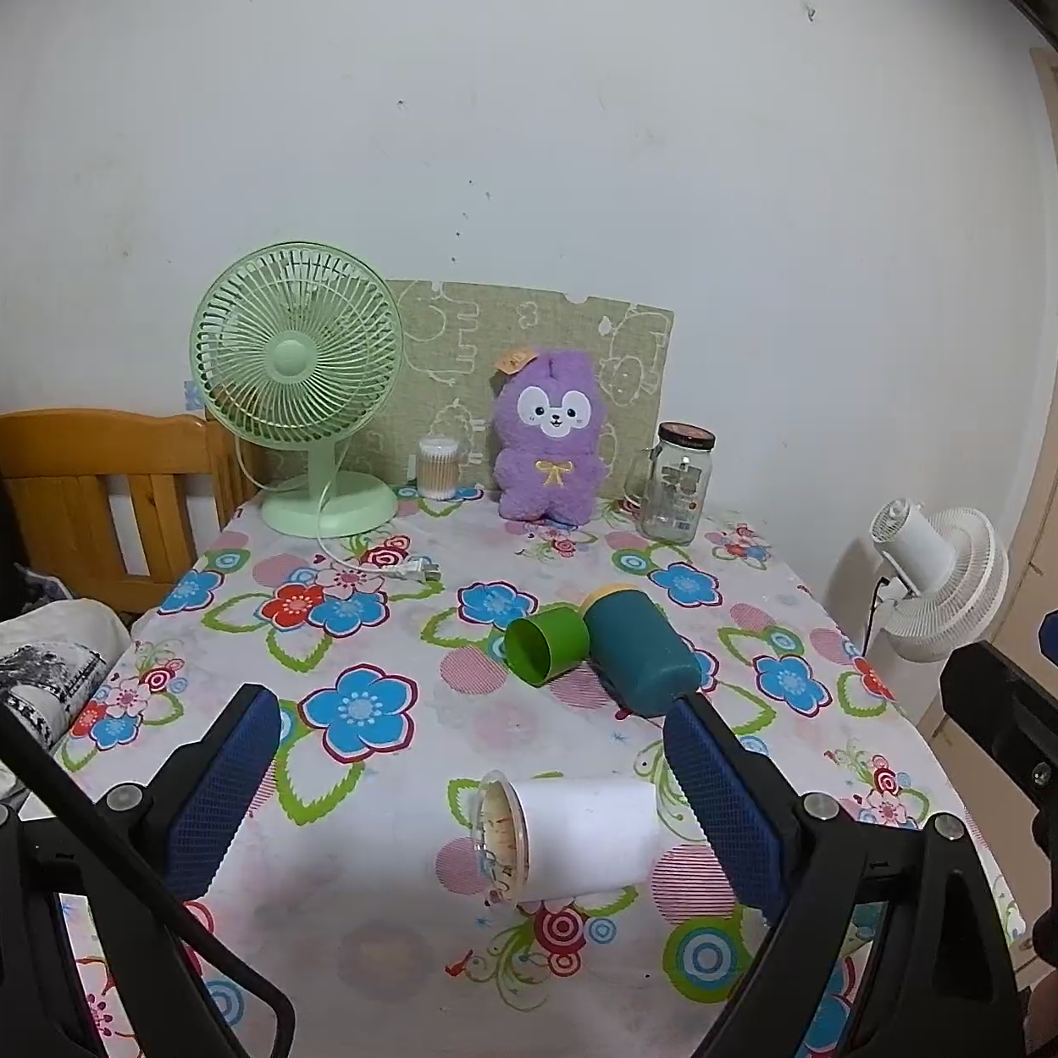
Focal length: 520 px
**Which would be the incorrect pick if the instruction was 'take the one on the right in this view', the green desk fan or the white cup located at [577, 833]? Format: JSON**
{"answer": "the green desk fan"}

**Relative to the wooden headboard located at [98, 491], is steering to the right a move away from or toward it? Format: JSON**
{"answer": "away from"}

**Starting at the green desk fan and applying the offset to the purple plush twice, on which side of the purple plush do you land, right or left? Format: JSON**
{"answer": "right"}

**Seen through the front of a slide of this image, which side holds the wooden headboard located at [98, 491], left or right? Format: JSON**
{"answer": "left"}

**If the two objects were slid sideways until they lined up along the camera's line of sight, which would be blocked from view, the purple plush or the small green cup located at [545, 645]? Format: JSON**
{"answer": "the purple plush"}

